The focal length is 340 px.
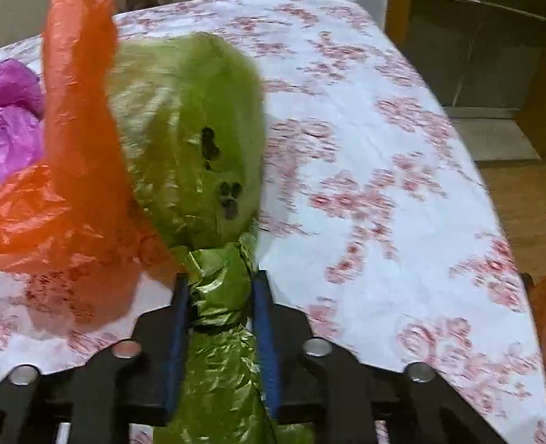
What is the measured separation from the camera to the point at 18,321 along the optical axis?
0.121 metres

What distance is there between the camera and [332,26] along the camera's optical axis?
28.4cm

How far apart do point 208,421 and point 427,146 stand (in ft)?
0.583

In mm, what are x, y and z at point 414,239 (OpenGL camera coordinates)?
(65, -9, -149)

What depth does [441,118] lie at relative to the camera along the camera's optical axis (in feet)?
0.661

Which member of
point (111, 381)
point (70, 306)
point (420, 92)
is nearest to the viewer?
point (111, 381)

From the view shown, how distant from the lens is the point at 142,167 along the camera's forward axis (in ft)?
0.349

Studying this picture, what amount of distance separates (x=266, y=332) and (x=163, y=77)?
8.9 cm

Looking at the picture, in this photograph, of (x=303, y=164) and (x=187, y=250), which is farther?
(x=303, y=164)

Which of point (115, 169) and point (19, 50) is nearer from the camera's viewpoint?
point (115, 169)

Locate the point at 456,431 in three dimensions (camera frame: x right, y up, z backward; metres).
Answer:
(0.041, -0.045, -0.056)

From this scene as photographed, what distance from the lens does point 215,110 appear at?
0.120 metres

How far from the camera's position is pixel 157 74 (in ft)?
0.351

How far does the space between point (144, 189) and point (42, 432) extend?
8.1 cm

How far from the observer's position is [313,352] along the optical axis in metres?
0.079

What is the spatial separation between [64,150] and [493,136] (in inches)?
65.79

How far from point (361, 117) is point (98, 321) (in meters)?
0.180

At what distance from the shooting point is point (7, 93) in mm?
170

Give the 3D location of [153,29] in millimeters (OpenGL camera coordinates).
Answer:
(-115, 193, -294)

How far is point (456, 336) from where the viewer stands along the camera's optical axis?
12.1 centimetres

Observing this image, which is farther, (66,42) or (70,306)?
(70,306)

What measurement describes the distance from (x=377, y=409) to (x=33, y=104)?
0.263 metres

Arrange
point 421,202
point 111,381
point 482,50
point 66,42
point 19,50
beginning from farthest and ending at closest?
point 482,50, point 19,50, point 421,202, point 66,42, point 111,381
